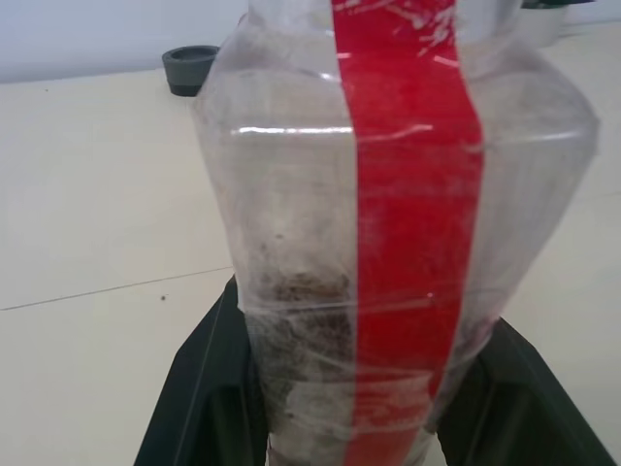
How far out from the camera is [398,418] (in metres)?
0.062

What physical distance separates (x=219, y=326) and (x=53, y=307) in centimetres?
17.6

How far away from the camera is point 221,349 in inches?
2.52

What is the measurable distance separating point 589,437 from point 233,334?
0.059 meters

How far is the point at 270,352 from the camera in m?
0.061

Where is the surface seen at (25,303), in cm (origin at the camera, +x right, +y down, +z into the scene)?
(-15.1, 3.6, 19.9)

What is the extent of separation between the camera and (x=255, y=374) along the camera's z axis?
64 millimetres

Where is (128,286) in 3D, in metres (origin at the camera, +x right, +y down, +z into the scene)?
(-0.098, 0.027, 0.205)

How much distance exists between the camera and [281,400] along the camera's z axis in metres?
0.064

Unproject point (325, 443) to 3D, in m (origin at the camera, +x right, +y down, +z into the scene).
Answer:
(0.002, 0.035, 0.064)

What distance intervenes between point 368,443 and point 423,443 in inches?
0.45

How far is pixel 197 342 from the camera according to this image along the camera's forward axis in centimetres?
6.8

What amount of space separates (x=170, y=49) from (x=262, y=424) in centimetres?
54.0

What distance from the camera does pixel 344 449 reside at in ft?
0.210

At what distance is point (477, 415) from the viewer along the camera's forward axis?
0.216ft

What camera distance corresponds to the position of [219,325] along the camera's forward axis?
2.66 inches
